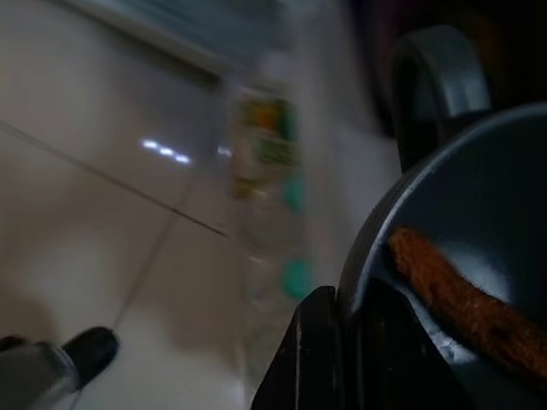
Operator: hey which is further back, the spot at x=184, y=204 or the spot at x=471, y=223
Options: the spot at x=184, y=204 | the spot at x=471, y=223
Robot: the spot at x=184, y=204
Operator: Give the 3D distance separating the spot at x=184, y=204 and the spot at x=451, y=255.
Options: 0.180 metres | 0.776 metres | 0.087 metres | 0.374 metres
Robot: 0.776 metres
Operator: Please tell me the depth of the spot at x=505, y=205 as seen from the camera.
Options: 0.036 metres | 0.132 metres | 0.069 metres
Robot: 0.132 metres
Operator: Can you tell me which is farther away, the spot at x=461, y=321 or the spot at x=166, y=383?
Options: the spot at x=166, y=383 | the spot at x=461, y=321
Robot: the spot at x=166, y=383
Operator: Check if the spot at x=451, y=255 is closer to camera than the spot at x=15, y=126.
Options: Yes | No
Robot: Yes
